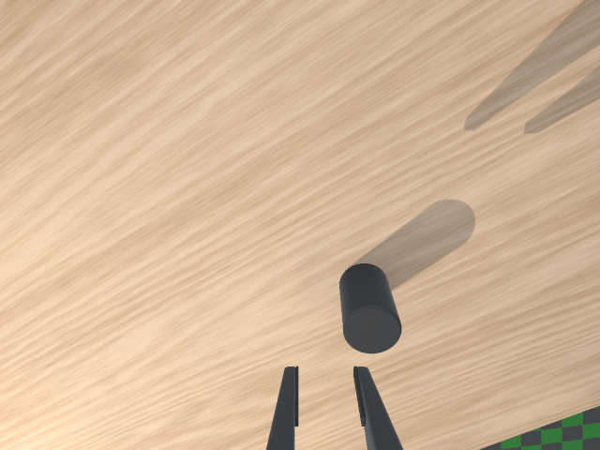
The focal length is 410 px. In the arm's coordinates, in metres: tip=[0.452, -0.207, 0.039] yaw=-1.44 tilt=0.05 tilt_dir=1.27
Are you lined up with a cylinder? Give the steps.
Cylinder: at (368, 309)
Where the gripper would land: (323, 266)
Gap right in the picture ≈ 0.020 m
Gap up in the picture ≈ 0.001 m
Picture right, in the arm's axes = (cos(yaw), sin(yaw)) = (cos(-1.44), sin(-1.44)) = (0.130, -0.991)
Picture up, in the arm's axes = (-sin(yaw), cos(yaw)) = (0.991, 0.130)
Move = gap right × picture right + gap up × picture up = 0.020 × (0.130, -0.991) + 0.001 × (0.991, 0.130) = (0.004, -0.020) m
Target = tip + move = (0.452, -0.207) + (0.004, -0.020) = (0.456, -0.227) m
Distance to move = √(0.004² + (-0.020)²) = 0.02040 m
Lined up (within 0.02 m)? 0.02040 ≥ 0.02, so no
